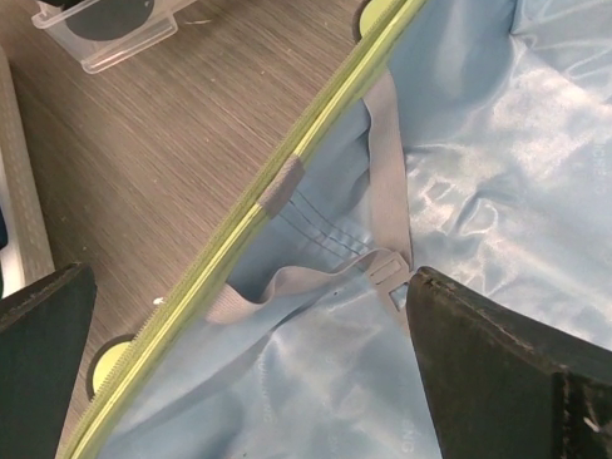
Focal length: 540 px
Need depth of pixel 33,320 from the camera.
About 10.7 centimeters from the camera.
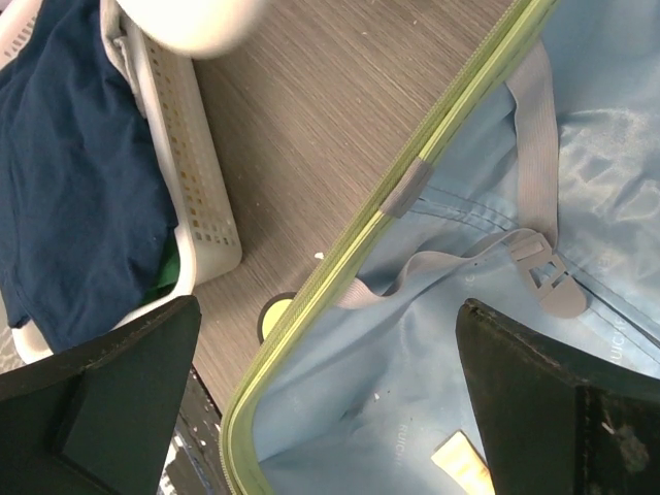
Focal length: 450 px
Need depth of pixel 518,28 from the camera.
About 18.7 centimeters from the camera.
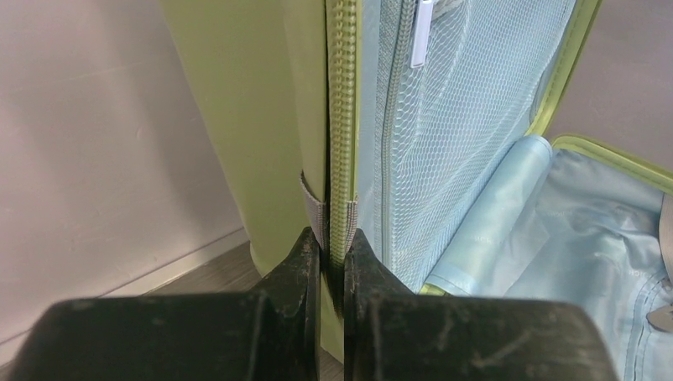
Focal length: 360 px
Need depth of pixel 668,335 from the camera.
About 40.1 centimeters from the camera.
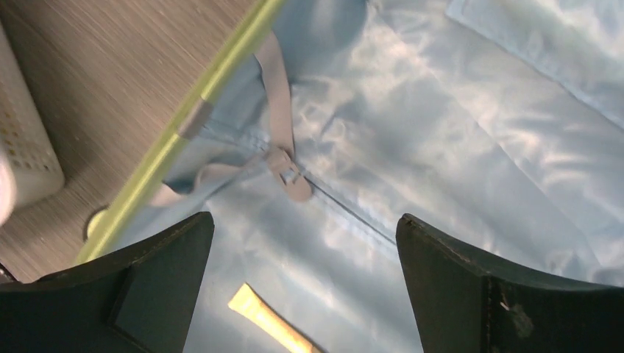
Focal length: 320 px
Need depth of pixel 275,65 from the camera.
About 26.9 centimeters from the camera.
